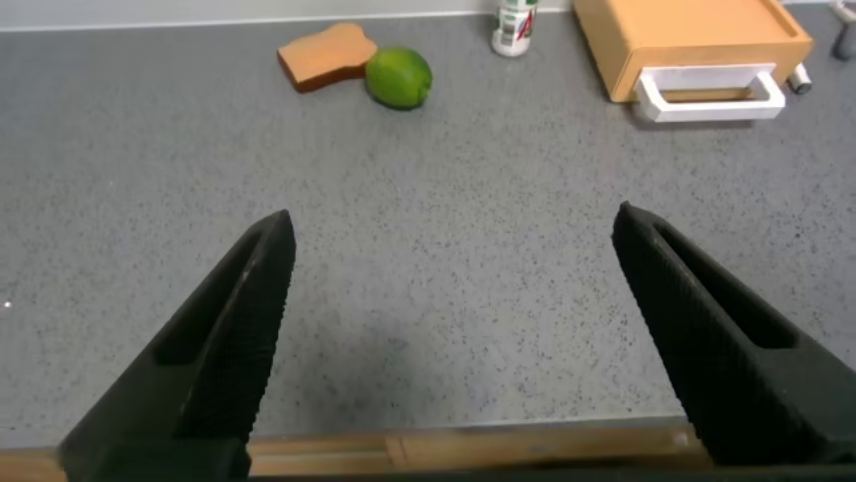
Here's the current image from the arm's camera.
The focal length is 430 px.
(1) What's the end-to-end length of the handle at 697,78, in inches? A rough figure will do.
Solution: About 6 in
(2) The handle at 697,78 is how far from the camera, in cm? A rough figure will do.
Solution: About 48 cm
